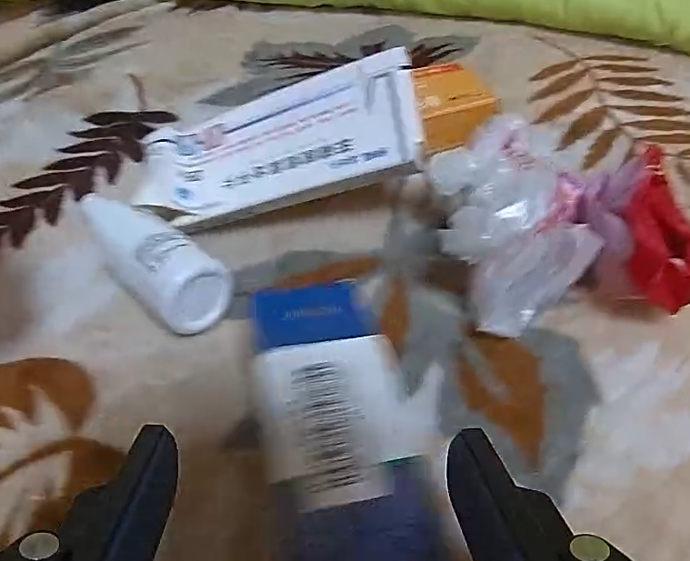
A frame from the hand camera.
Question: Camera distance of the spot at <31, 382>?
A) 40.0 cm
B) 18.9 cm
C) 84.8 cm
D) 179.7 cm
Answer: B

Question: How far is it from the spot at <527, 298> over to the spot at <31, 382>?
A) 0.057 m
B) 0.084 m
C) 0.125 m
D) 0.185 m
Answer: D

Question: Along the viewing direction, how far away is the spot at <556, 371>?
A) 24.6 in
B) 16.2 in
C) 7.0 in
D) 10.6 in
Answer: C

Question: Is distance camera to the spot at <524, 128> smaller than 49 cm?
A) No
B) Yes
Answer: B

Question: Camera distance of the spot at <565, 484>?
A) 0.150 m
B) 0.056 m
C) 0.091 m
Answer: A

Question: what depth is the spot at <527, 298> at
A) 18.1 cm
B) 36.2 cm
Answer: A

